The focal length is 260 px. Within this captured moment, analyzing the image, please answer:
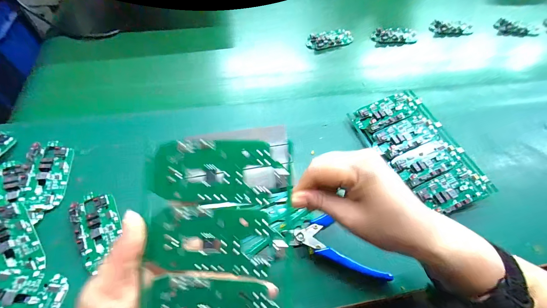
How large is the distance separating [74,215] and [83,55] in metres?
0.32

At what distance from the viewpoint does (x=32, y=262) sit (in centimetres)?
27.9

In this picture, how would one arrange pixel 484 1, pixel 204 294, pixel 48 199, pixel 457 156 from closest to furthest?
pixel 204 294, pixel 48 199, pixel 457 156, pixel 484 1

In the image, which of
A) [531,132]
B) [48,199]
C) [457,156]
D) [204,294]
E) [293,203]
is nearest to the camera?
[204,294]

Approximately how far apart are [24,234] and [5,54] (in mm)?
531

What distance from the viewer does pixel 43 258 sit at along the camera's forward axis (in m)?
0.28

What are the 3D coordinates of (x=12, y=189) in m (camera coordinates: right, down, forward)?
(-0.314, 0.043, 0.311)

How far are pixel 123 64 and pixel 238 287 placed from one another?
1.597 feet

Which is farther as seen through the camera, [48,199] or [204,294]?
[48,199]

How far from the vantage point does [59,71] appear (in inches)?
17.30

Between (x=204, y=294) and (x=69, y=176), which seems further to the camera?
(x=69, y=176)

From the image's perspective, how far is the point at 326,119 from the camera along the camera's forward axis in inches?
16.30

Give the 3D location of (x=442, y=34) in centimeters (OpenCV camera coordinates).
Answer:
(37.1, -26.2, 56.6)

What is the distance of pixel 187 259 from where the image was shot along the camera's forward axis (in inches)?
7.21

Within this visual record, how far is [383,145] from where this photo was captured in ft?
1.27

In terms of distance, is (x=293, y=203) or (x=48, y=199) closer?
(x=293, y=203)

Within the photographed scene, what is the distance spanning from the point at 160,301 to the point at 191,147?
0.11 metres

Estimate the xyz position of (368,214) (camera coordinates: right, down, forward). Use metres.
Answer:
(0.072, 0.046, 0.195)

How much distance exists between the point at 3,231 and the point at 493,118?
2.198ft

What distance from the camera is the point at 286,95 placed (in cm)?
45.7

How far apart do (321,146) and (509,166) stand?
0.977ft

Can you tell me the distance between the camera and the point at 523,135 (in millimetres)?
412

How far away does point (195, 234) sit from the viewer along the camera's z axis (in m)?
0.18
